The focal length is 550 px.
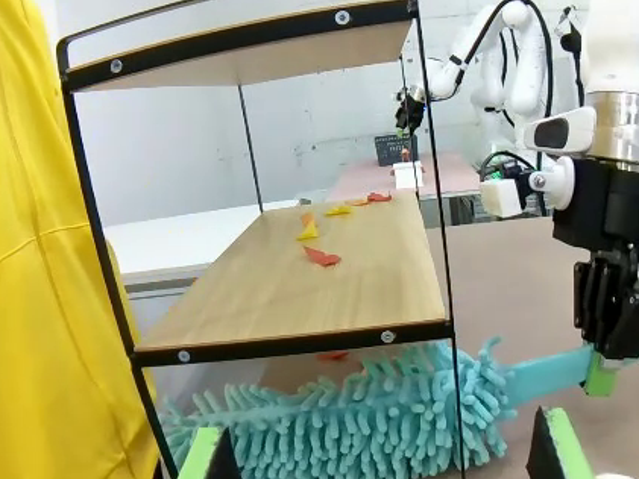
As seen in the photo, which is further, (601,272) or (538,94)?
(538,94)

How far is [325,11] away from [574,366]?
29.9cm

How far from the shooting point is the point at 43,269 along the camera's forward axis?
46.1 cm

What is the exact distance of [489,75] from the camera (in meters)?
2.427

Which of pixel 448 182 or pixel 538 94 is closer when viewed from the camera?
pixel 538 94

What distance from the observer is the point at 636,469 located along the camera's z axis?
0.343 meters

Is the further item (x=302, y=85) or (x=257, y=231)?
(x=302, y=85)

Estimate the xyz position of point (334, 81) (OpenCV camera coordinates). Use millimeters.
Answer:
(91, -1034, 3471)

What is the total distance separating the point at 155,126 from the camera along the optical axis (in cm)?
254.9

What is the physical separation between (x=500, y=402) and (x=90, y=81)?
0.345 metres

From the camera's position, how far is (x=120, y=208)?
2120mm

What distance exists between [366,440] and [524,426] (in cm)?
16.0

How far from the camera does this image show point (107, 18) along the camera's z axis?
2.124 meters

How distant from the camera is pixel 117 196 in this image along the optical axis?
2106 mm

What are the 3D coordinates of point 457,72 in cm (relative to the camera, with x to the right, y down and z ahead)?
(48.4, -60.5, 185.4)

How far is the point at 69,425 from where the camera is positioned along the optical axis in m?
0.457

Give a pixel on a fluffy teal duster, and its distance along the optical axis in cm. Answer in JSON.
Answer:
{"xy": [354, 416], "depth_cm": 37.1}

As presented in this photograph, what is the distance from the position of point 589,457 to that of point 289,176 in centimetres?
334.1
